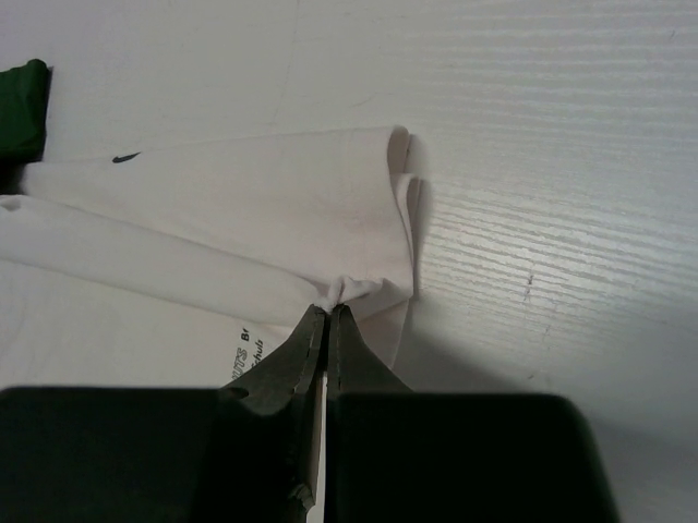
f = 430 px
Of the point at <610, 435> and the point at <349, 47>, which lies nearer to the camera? point at <610, 435>
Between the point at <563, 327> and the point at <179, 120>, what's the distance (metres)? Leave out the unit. 0.249
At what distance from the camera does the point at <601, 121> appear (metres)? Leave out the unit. 0.143
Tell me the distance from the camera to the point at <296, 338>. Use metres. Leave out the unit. 0.110
